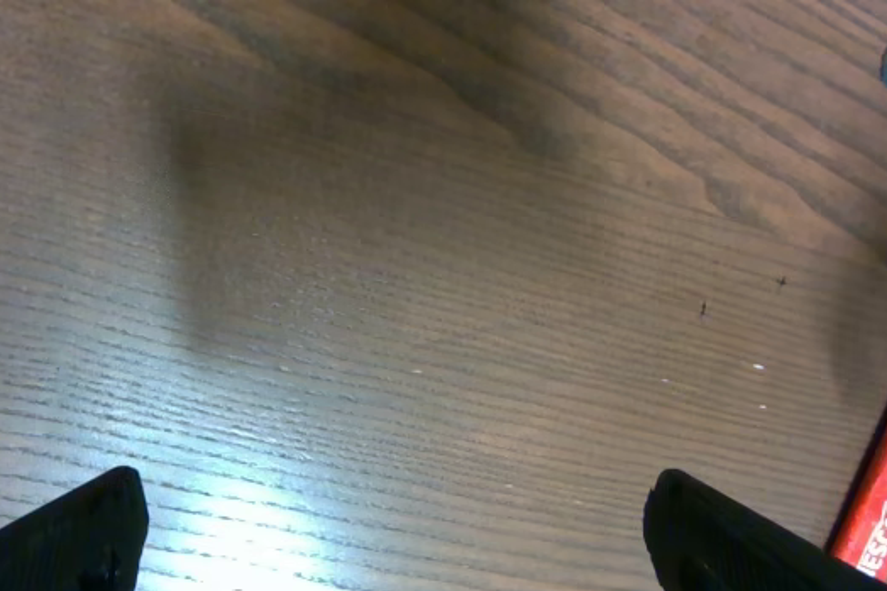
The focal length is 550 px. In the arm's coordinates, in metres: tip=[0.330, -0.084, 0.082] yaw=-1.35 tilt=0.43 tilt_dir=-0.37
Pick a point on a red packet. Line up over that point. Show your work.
Red packet: pixel (879, 522)
Where the gripper would land: (320, 376)
Gap right in the image ≈ 0.249 m
Gap up in the image ≈ -0.077 m
Image right, in the arm's axes = (cos(yaw), sin(yaw)) = (cos(-1.35), sin(-1.35)) = (0.219, -0.976)
Image up, in the arm's axes = (-sin(yaw), cos(yaw)) = (0.976, 0.219)
Move = gap right · image right + gap up · image up = 0.249 · (0.219, -0.976) + (-0.077) · (0.976, 0.219) = (-0.021, -0.260) m
Target = tip + move = (0.330, -0.084) + (-0.021, -0.260) = (0.309, -0.344) m
Distance to move = √((-0.021)² + (-0.260)²) = 0.261 m
Already lined up (within 0.02 m)? 0.261 ≥ 0.02, so no
